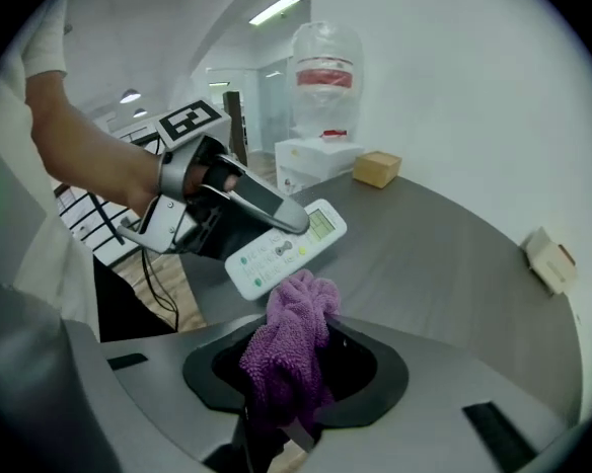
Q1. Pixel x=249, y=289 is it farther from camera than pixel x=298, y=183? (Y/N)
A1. N

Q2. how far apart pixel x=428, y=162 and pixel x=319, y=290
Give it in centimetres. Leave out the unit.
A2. 68.7

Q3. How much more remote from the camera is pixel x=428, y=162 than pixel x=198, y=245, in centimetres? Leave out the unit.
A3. 29.6

